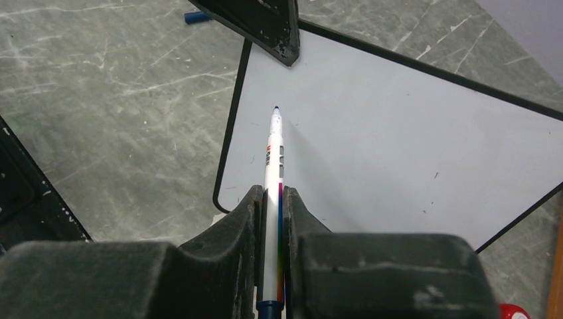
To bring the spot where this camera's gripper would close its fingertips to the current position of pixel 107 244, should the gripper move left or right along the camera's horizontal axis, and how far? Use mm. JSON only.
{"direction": "left", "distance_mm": 16}

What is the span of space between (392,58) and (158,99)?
0.28m

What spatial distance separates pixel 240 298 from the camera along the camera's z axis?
0.250ft

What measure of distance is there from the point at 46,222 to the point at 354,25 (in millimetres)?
480

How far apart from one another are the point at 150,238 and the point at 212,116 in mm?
161

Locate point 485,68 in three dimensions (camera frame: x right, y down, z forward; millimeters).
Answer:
(336, -152, 482)

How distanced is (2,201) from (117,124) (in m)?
0.13

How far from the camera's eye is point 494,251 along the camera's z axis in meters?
0.39

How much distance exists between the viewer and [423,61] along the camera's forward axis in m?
0.46

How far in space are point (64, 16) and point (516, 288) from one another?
69.5cm

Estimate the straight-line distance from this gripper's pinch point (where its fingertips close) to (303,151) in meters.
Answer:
0.12

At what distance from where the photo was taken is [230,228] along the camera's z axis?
0.304 feet

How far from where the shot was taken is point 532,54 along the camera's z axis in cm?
51.0

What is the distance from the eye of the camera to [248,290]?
0.291ft

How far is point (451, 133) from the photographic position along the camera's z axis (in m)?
0.24

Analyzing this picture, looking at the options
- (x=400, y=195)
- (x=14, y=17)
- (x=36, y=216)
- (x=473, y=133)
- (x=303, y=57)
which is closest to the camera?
(x=303, y=57)

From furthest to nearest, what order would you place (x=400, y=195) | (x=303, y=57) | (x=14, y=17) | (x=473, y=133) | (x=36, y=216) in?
(x=14, y=17), (x=36, y=216), (x=400, y=195), (x=473, y=133), (x=303, y=57)

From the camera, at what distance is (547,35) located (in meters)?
0.48

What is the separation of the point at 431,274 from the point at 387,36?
19.61 inches

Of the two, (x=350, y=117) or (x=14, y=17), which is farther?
(x=14, y=17)

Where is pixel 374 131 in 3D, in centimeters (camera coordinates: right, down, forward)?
(7.5, -2.2, 24.4)

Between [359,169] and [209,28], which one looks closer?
[359,169]

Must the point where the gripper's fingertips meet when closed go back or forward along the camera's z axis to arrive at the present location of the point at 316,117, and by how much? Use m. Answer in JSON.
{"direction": "forward", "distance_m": 0.093}

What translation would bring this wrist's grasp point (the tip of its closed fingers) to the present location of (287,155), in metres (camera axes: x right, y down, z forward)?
(0.007, -0.021, 0.119)

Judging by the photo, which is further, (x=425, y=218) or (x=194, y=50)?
(x=194, y=50)

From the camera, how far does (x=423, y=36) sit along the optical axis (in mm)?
476

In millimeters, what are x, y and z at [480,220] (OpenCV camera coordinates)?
(195, 63, 288)
